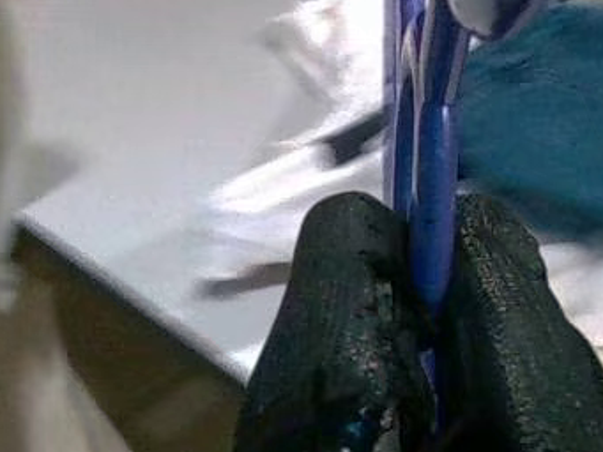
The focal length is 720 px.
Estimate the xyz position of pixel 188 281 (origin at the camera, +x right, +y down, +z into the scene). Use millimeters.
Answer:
(-52, 25, 336)

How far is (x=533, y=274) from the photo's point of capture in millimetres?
75

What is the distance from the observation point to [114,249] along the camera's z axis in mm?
350

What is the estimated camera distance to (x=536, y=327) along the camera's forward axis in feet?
0.220

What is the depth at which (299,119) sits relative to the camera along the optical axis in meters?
0.488

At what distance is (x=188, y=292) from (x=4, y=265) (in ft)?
0.323

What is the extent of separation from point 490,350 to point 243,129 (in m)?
0.411

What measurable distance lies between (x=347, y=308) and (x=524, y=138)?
0.281 meters

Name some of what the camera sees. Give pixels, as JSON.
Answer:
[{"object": "purple hanger", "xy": [444, 9]}]

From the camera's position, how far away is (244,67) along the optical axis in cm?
55.2

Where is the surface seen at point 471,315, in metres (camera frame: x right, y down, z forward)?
(0.016, 0.009, 0.070)

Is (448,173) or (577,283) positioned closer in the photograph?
(448,173)

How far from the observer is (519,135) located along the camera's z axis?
32.8cm

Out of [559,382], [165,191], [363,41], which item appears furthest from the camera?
[363,41]

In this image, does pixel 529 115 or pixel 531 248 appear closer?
pixel 531 248

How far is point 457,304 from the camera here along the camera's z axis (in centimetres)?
7.3

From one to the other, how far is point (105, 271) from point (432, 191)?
0.283m

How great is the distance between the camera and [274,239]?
12.21 inches
